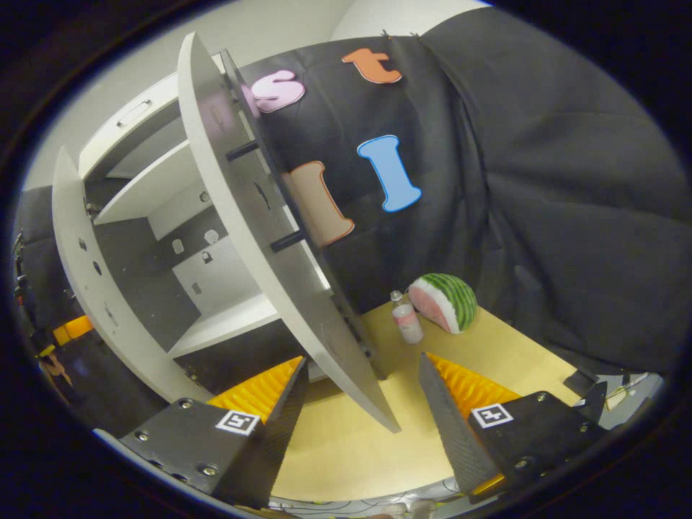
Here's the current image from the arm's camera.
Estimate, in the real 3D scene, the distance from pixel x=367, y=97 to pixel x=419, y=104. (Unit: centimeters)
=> 20.2
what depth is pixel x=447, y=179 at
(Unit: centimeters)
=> 81.4
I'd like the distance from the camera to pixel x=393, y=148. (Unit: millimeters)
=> 744
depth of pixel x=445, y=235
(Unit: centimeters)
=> 94.4
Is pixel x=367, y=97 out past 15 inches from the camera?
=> yep
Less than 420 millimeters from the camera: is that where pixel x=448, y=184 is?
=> nope
